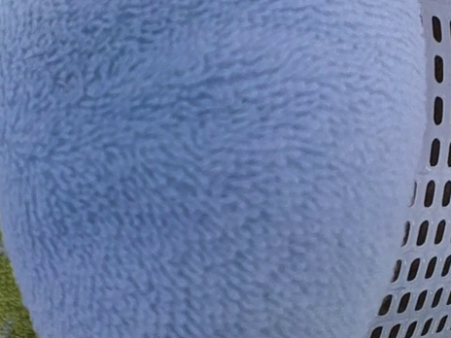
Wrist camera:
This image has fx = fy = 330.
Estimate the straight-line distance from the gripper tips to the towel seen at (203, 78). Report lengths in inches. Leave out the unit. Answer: 3.0
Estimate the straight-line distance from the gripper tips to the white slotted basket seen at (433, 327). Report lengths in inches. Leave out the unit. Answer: 4.6
